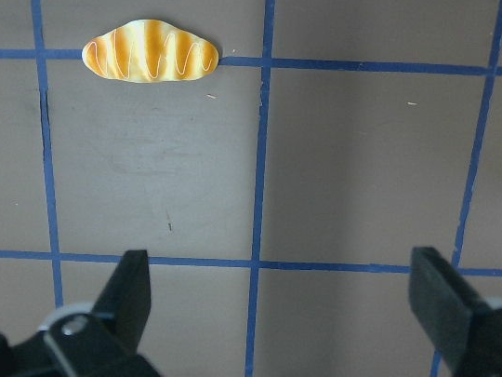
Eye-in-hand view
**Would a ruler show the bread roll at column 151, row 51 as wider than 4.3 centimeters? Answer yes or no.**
Yes

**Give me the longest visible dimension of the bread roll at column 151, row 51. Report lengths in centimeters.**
13.5 centimeters

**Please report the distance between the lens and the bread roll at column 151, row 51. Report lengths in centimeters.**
42.2 centimeters

